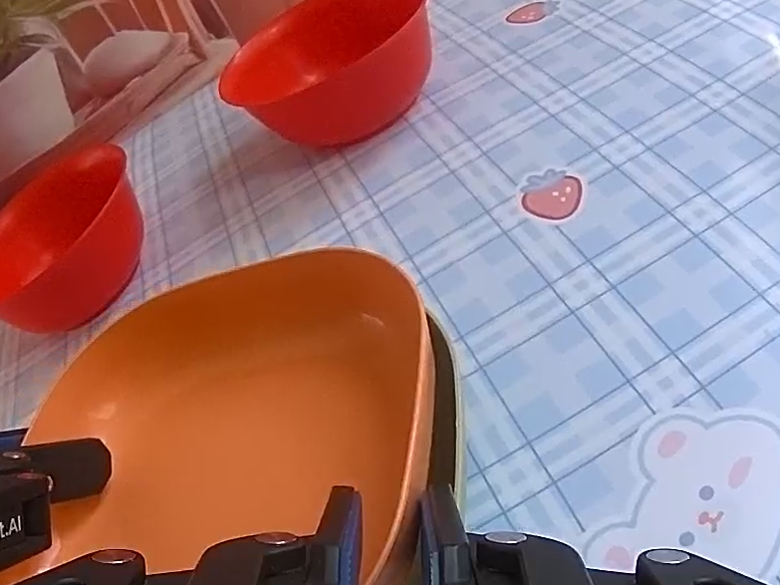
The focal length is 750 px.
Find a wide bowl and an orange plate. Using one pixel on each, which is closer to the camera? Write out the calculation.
Wide bowl: at (350, 35), depth ~ 39.8 cm
Orange plate: at (261, 387), depth ~ 21.8 cm
Depths: 21.8 < 39.8
Answer: orange plate
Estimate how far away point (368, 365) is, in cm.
20.2
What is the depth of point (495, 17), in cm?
39.9
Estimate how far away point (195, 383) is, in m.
0.229
